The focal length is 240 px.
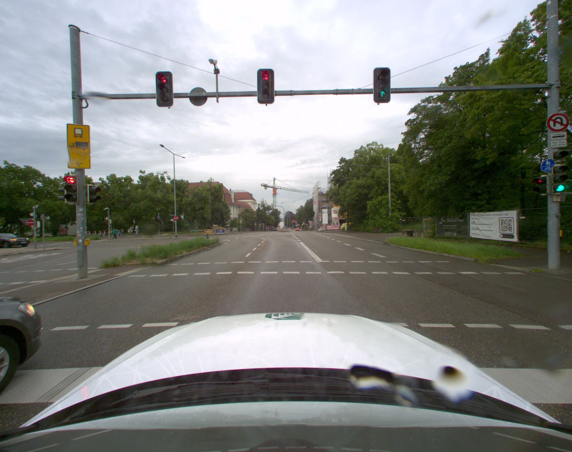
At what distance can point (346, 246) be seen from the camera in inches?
635

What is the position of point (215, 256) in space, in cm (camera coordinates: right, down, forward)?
(-352, 149, 1198)

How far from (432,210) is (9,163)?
209 ft

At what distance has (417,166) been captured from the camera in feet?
60.2

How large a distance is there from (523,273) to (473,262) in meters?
2.32

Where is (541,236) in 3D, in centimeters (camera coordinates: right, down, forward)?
(1451, 57, 1389)

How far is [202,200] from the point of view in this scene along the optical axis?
51023mm

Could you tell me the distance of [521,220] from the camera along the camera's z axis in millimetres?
15309

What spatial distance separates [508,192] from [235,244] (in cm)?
2179

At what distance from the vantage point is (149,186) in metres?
49.1

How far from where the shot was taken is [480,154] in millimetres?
12954

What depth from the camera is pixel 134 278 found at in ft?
23.6

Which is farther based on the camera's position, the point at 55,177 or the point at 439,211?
the point at 55,177

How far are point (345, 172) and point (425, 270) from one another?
3785 centimetres

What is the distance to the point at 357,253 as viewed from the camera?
40.6 ft

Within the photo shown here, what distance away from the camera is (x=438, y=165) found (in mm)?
17815

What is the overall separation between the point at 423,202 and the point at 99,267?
2190 centimetres

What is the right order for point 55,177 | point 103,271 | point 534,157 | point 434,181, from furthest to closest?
point 55,177 > point 434,181 > point 534,157 > point 103,271

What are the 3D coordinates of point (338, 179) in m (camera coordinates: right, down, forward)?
(9.76, -8.58, 45.08)

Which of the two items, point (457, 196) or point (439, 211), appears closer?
point (457, 196)

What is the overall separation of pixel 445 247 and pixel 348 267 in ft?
22.7

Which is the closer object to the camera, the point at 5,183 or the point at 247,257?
the point at 247,257

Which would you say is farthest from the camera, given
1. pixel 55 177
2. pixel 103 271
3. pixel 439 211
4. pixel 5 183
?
pixel 55 177
